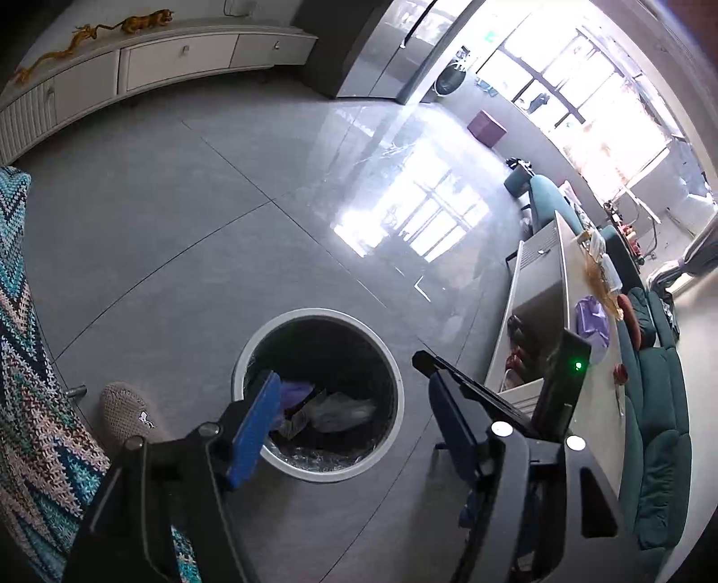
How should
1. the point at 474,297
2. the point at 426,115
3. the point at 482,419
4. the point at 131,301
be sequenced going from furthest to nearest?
the point at 426,115
the point at 474,297
the point at 131,301
the point at 482,419

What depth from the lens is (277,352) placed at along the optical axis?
0.431 metres

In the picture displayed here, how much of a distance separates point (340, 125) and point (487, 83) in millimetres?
2692

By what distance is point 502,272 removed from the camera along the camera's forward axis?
1277mm

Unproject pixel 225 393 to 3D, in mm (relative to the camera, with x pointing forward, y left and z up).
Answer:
(515, 275, -194)

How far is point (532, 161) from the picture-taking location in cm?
268.0

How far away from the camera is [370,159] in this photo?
119.5 centimetres

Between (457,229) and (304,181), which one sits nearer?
(304,181)

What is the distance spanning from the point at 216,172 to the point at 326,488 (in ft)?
3.158

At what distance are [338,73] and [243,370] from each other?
1.723 m

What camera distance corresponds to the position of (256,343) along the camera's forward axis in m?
0.340

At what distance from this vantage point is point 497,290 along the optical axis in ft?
3.823

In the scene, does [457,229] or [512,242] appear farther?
[512,242]

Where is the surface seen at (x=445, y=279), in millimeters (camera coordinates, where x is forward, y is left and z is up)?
(1009, -343, 87)

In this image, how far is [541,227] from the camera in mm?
1241

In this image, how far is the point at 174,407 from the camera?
0.449 metres

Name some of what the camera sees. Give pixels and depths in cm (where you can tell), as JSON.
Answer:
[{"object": "low table", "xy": [552, 314], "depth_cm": 73.3}, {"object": "teal sofa", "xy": [655, 426]}, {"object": "white wrapper", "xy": [341, 411], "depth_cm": 46.4}, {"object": "zigzag-patterned cloth-covered table", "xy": [27, 404]}, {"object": "round white-rimmed trash bin", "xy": [400, 395], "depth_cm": 39.7}, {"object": "slipper", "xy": [126, 413]}]

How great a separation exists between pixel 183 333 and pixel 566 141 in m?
4.229
